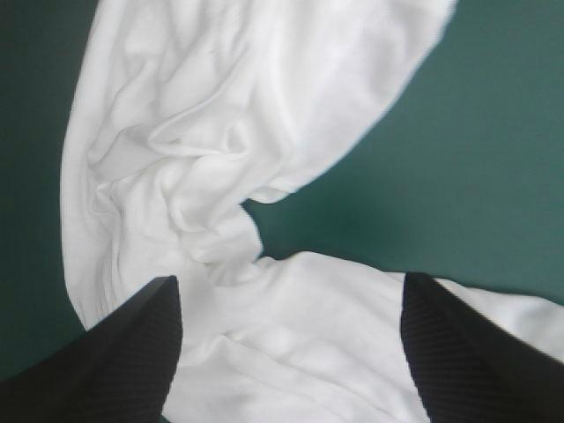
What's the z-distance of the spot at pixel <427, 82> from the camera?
23.3 centimeters
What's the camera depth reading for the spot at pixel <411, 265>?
24.3 centimeters
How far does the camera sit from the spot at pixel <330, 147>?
24.4 centimeters
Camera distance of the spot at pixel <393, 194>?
24.0 centimeters
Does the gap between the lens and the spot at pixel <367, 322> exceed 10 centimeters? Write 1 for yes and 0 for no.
1
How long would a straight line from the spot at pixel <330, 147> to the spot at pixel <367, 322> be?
10.1 centimeters
